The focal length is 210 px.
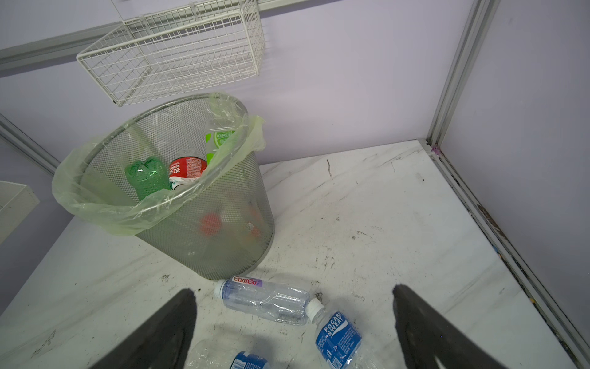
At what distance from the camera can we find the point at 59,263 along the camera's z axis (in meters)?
0.560

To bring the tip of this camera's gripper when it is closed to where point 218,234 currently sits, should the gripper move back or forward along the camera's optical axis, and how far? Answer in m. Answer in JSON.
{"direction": "forward", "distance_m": 0.228}

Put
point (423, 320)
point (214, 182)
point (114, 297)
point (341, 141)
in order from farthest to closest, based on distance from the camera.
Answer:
point (341, 141)
point (114, 297)
point (214, 182)
point (423, 320)

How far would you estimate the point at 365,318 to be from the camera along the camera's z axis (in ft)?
1.200

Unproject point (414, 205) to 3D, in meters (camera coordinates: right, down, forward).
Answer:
(0.292, 0.059, 0.489)

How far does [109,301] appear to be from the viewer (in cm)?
46.5

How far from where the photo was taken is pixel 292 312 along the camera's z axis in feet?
1.170

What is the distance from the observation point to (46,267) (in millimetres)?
559

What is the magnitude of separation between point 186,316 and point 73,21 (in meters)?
0.620

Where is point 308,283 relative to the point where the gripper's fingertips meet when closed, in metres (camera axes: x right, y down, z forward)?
(0.036, 0.149, 0.326)

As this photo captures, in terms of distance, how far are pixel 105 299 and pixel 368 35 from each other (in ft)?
2.665

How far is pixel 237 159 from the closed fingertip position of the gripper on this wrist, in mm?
202

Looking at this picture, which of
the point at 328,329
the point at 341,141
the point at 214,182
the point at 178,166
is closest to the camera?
the point at 214,182

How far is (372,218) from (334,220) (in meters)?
0.088

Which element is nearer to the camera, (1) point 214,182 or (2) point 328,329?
(1) point 214,182

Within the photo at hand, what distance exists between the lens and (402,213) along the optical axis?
0.480 metres

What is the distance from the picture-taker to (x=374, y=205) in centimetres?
50.8

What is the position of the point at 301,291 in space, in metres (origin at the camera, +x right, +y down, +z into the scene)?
(0.018, 0.194, 0.380)

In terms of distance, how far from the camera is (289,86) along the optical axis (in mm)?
526

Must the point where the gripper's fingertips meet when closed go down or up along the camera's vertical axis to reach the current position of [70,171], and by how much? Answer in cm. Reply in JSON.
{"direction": "up", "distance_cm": 5.9}

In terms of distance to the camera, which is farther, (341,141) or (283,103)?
(341,141)

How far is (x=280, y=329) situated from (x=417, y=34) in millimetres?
639

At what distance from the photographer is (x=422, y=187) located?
516 millimetres

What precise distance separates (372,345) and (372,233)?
0.636 feet

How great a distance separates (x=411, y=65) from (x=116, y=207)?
0.625 metres

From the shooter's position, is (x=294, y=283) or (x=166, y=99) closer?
(x=294, y=283)

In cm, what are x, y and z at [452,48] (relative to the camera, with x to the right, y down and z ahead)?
(37.3, -28.3, 47.9)
